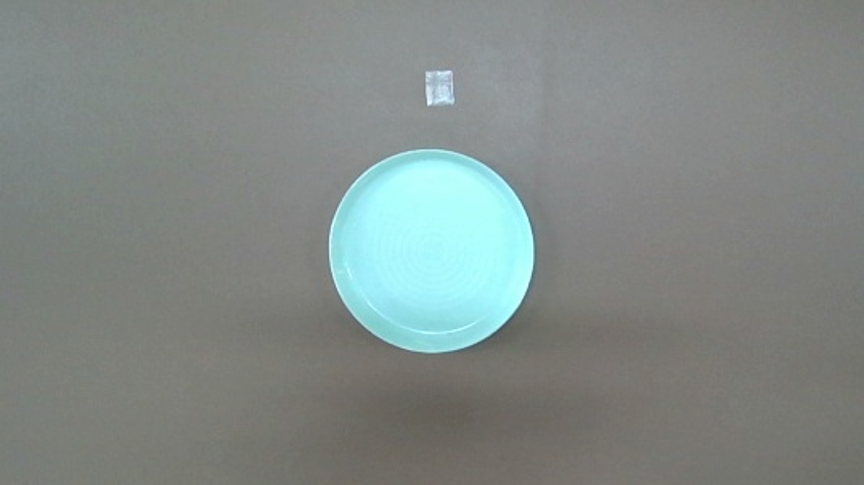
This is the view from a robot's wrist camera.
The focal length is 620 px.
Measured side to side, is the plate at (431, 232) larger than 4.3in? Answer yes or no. Yes.
